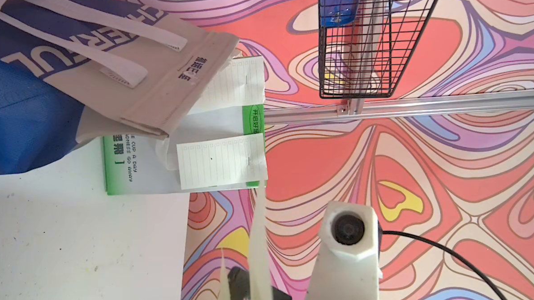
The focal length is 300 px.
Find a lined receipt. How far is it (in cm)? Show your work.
Pixel: (226, 161)
Edge pixels: (179, 166), (265, 156)
Size in the image = sqrt((265 - 179)^2 + (166 - 156)^2) = 87 px
Real size ≈ 13.7 cm
Depth = focal length * real size / size in the image = 300 * 13.7 / 87 = 47.2 cm
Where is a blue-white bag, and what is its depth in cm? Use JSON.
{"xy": [125, 64], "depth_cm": 24.0}
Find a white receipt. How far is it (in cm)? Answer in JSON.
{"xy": [235, 86], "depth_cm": 48.0}
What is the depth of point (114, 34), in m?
0.275
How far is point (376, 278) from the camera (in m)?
0.195
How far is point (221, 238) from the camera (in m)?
0.824
